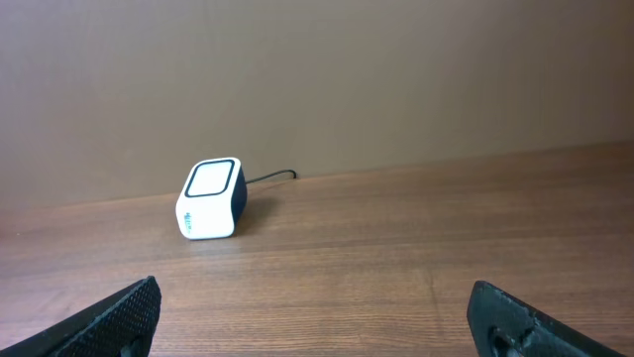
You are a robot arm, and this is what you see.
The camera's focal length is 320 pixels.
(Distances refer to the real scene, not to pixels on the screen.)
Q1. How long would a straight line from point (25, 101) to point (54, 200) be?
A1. 22.6 cm

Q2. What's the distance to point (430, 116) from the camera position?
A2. 58.7 cm

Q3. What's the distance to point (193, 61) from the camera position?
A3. 57.4 cm

